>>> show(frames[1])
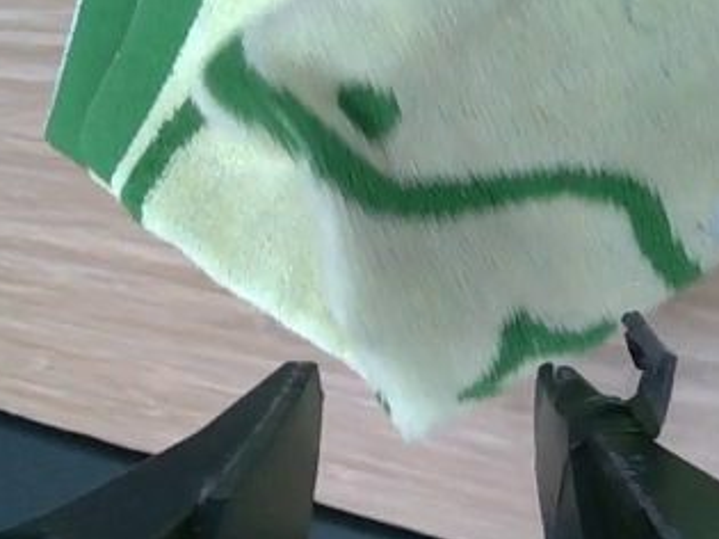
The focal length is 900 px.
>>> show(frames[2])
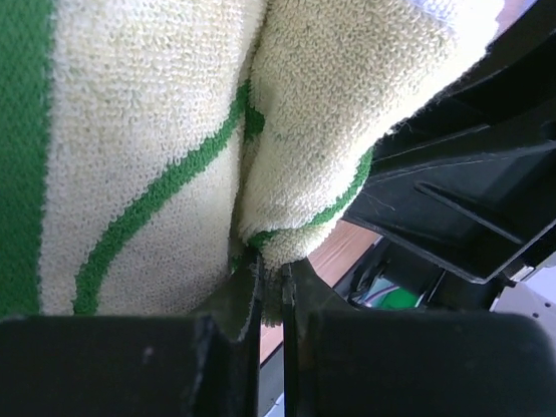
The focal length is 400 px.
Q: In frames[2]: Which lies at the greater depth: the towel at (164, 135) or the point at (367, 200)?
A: The point at (367, 200)
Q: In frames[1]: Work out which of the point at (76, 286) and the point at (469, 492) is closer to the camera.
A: The point at (469, 492)
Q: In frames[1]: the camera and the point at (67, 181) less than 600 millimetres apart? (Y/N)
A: Y
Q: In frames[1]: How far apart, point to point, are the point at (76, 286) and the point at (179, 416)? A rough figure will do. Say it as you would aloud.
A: Fifty-four millimetres
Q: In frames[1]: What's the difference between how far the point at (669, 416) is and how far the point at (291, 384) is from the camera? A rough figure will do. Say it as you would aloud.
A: Seventy-two millimetres
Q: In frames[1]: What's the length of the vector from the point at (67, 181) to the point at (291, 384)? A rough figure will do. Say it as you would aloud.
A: One hundred seventy-six millimetres
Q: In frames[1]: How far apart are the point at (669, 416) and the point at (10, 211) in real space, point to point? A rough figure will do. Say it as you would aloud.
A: Two hundred seventeen millimetres
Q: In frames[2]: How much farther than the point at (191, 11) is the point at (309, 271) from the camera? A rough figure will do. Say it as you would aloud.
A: Twenty-eight millimetres
